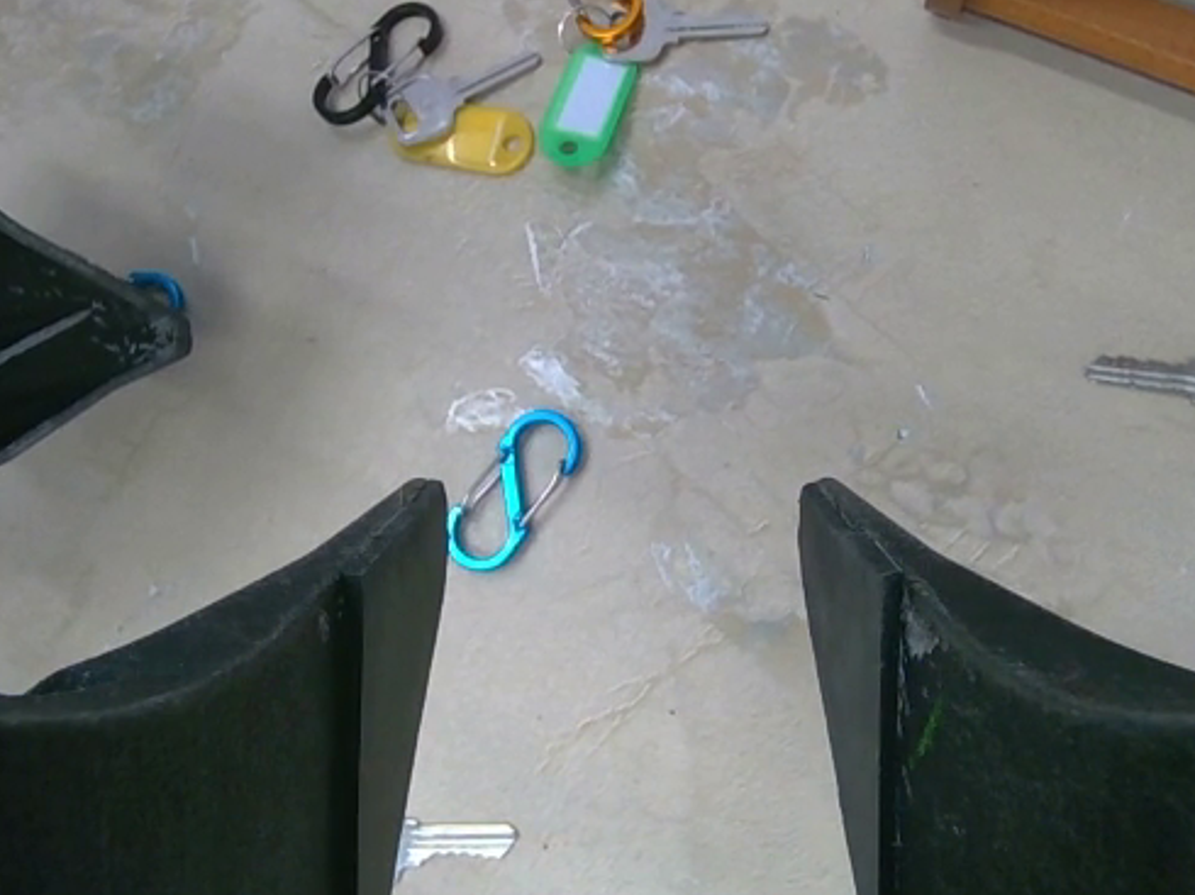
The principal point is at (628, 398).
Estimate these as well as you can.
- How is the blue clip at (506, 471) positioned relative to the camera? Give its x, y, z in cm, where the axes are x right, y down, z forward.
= (-3.6, 2.1, 28.0)
